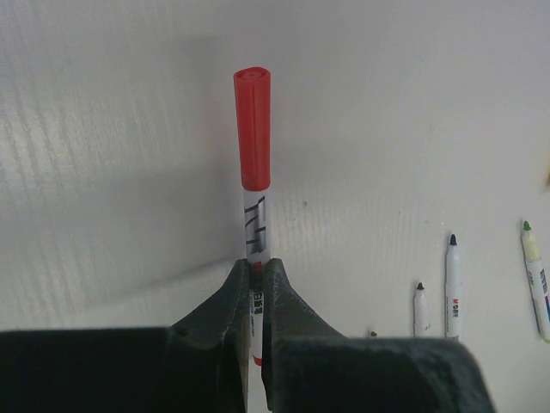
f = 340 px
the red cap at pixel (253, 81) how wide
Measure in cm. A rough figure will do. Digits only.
1
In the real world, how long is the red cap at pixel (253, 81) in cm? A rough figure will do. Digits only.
4
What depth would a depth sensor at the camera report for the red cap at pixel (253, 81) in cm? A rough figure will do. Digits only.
10
